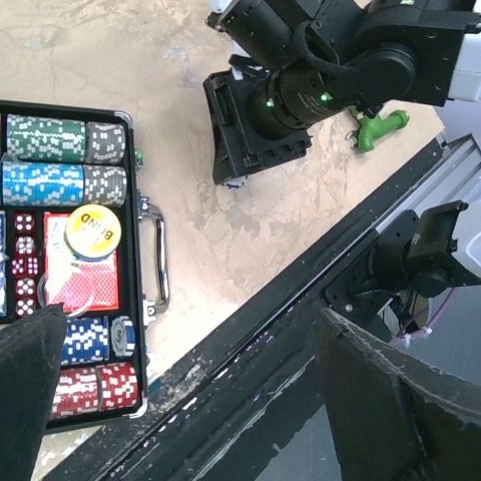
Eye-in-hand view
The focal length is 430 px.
**Is the yellow disc at 92,229 more than 20 mm in width?**
yep

**From where this photo was taken, how far away is the yellow disc at 92,229 in millimetres? Digits only.**
397

